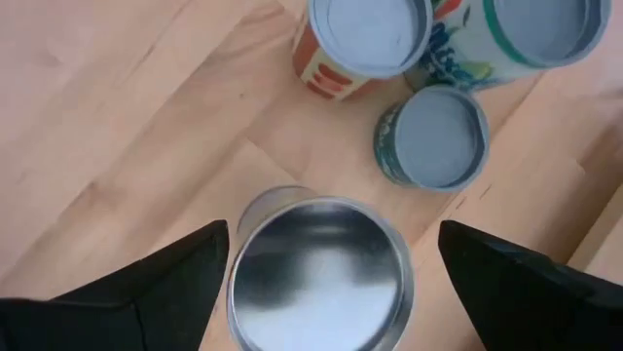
1. Estimate the distance from the camera to the small teal can at pixel (431, 131).
0.189m
2. how much left or right till im lined up with the small teal can at pixel (431, 131)
Right by 0.063m
